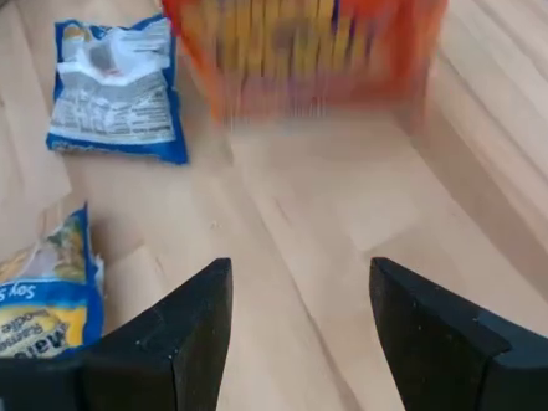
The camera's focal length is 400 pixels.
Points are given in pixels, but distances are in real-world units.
1. How far is the point at (223, 292) away from the point at (515, 291)? Reply in plain English.
Straight line: 21.2 centimetres.
2. Between the point at (399, 369) and the point at (515, 291), what's closest to the camera? Reply in plain English.
Should be the point at (399, 369).
3. Range to the point at (326, 126)? Reply in plain English.
28.7 centimetres or so.
4. Compute the depth of the point at (78, 62) in camera coordinates. Reply in plain English.
Depth: 31.4 centimetres.
5. Checking: how far is the point at (223, 292) from my camera right now? Reply in plain English.
About 8.6 centimetres from the camera.
